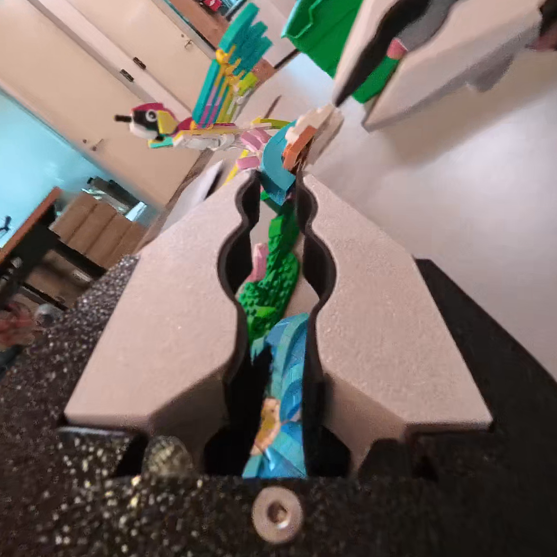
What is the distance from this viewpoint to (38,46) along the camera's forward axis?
3752 mm

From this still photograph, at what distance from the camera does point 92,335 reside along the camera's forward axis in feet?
0.26

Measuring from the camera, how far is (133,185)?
417.2 cm

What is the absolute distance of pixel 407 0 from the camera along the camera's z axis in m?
0.15

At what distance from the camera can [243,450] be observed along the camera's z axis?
0.23 m

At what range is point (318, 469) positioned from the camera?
0.18 meters

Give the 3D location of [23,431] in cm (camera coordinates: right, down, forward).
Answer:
(-3.7, 2.1, 6.5)

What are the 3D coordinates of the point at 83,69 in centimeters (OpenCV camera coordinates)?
(-198.1, -213.9, 400.5)

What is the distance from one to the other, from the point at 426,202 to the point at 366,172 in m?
0.08

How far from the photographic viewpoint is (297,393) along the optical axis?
203mm

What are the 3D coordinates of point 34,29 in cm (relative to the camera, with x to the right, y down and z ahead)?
(-234.9, -240.3, 374.1)

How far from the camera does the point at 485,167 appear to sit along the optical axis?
0.23m

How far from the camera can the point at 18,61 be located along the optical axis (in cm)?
363.5
